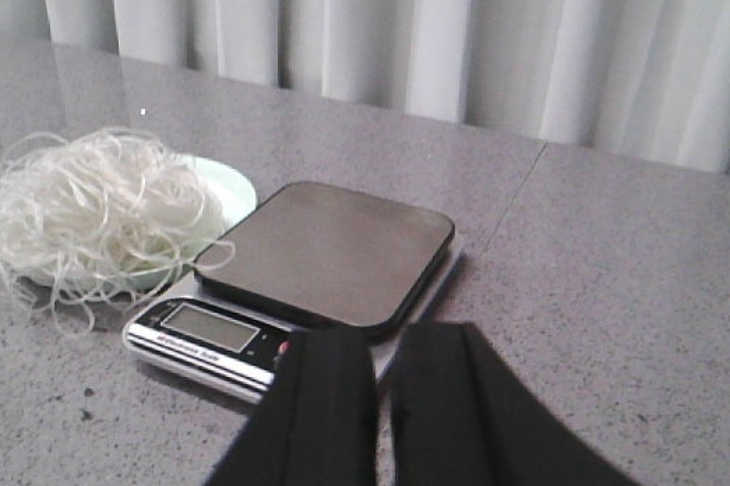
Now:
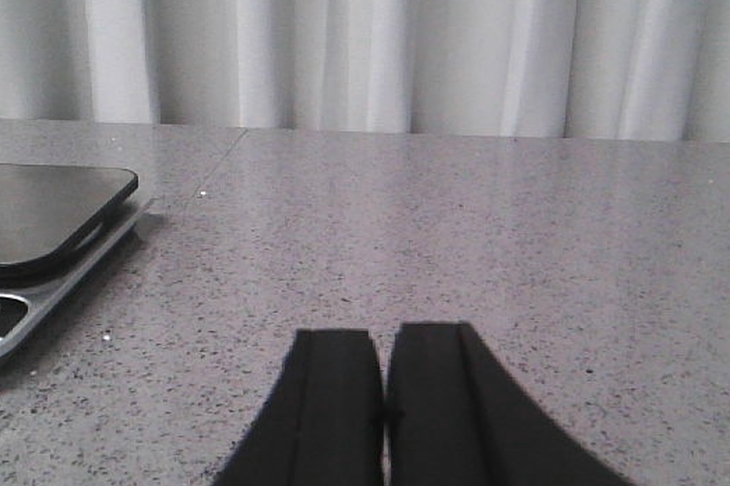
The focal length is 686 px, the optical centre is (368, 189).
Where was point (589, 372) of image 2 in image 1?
out of view
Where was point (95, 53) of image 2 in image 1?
[416, 51]
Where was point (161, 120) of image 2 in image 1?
[464, 120]
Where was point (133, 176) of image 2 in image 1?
[451, 225]
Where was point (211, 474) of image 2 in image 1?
out of view
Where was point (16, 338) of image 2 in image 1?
hidden
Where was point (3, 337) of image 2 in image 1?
hidden
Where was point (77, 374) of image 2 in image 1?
hidden
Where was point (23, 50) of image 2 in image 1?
[355, 42]
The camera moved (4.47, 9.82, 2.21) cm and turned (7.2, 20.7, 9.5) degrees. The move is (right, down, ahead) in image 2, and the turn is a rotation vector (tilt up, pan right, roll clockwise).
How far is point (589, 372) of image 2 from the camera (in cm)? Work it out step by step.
Match in image 1: out of view, so can't triangulate
Depth by eye ≈ 31.5 cm
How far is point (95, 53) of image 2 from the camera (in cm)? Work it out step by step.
Match in image 1: (416, 51)
Lens distortion: small
Without the rotation = (416, 51) rotated by (-7.2, -20.7, -9.5) degrees = (147, 150)
Parallax in y = 150 - 53 = 97 px
Pixels from centre = 150 - 189 = -39 px
Depth = (focal length * move down - pixels from centre * move ahead) / parallax = (686 * 9.82 - (-39) * 2.21) / 97 = (6736.52 - (-86.19)) / 97 = 6822.71 / 97 = 70.3 cm
